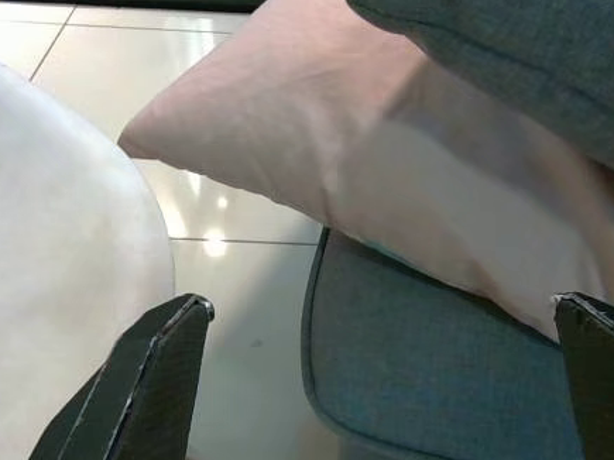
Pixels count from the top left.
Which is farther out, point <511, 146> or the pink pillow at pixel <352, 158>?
the pink pillow at pixel <352, 158>

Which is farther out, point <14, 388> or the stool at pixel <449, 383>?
the stool at pixel <449, 383>

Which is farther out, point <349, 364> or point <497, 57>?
point <349, 364>

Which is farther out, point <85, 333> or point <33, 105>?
point <33, 105>

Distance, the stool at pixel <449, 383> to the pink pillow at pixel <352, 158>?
roughly 5.1in

